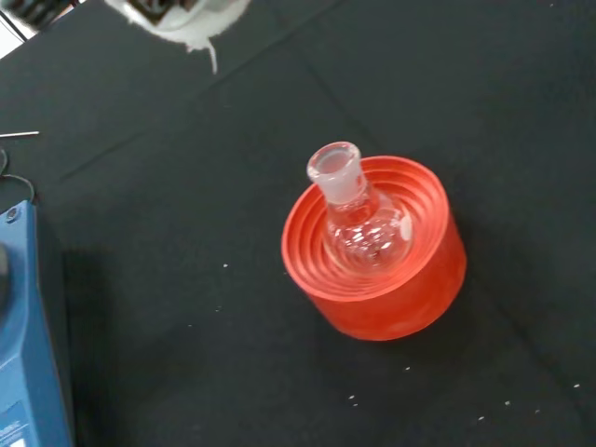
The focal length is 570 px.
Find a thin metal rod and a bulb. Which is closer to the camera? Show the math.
Thin metal rod: pixel (21, 134), depth ≈ 62.7 cm
Bulb: pixel (367, 239), depth ≈ 30.0 cm
Comparison: 30.0 < 62.7
Closer: bulb
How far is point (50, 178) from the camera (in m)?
0.55
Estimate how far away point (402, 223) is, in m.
0.30
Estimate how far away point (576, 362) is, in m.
0.28
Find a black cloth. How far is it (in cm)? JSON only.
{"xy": [164, 165], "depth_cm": 49.3}
